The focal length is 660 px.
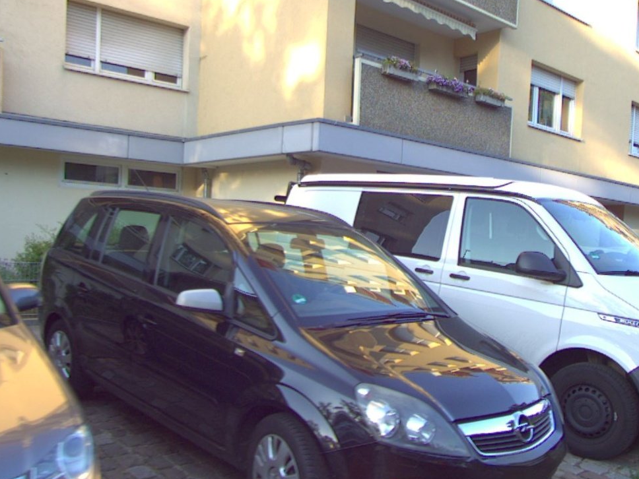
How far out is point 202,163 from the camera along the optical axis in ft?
42.3

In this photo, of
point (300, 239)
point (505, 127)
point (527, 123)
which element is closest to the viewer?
point (300, 239)

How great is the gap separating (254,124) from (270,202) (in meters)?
7.16

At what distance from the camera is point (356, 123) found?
33.3ft

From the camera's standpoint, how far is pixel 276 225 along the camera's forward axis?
13.6 feet

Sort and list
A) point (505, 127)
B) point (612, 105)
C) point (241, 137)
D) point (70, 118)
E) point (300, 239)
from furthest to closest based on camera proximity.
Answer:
1. point (612, 105)
2. point (505, 127)
3. point (70, 118)
4. point (241, 137)
5. point (300, 239)

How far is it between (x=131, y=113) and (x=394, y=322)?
10.3 meters

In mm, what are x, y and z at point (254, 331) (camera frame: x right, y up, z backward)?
(-346, -472, -3467)

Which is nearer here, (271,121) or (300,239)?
(300,239)

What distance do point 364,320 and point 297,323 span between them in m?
0.36

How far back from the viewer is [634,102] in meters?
18.0

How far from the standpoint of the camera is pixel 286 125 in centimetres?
1027

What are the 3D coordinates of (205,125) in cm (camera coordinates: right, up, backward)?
(-232, 222, -1336)

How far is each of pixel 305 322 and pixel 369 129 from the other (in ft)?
24.2

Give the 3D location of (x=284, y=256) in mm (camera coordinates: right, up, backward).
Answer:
(-280, -130, -5227)

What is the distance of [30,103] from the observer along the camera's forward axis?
11.6 m

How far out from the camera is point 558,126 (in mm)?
15936

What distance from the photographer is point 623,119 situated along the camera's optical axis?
57.7ft

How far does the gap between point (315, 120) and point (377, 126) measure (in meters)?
1.24

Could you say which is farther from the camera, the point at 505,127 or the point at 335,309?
the point at 505,127

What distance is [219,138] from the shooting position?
11.7m

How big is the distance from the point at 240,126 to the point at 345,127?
309cm

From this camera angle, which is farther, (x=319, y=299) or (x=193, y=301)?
(x=319, y=299)
